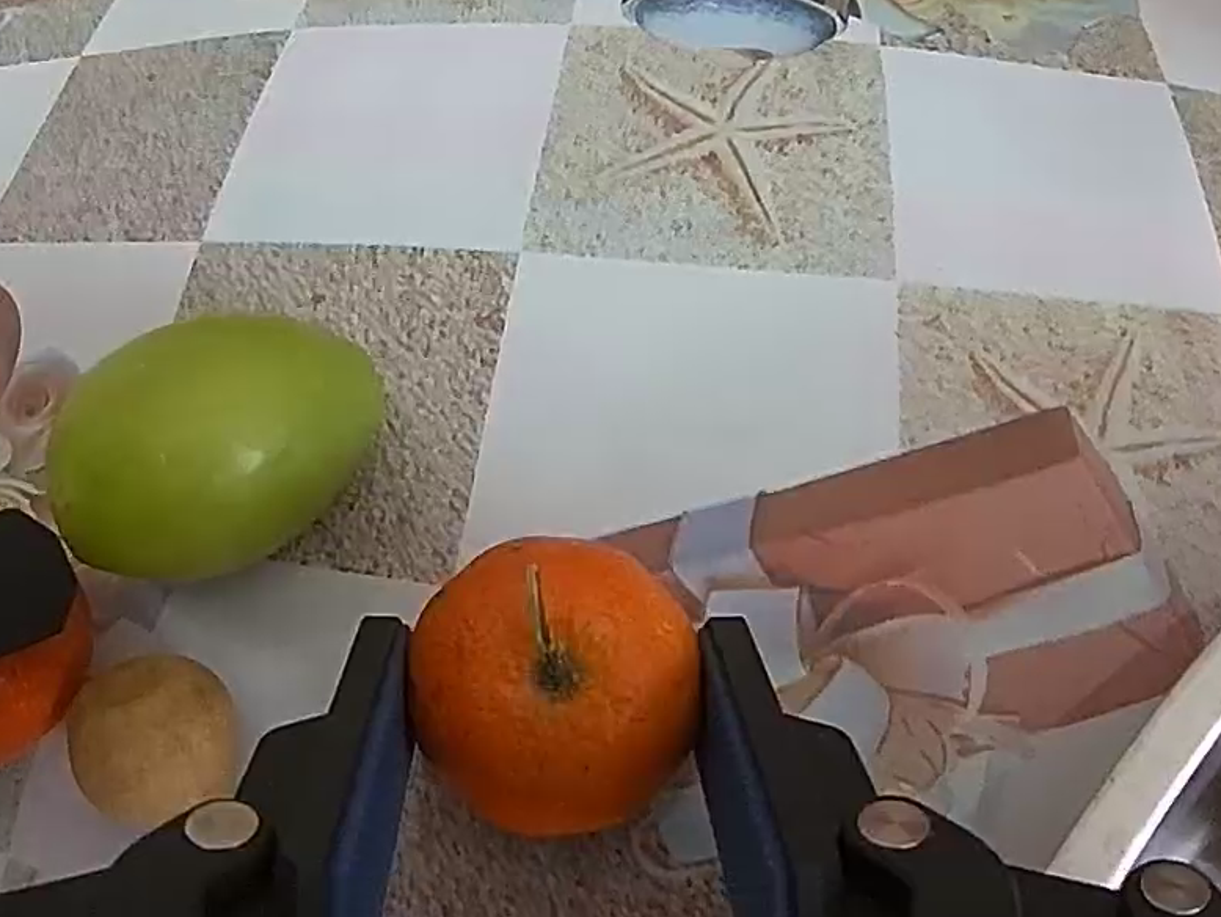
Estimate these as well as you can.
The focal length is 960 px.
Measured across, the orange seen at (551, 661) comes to 3.4 cm.
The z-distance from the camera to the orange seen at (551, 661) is 10.4 cm.
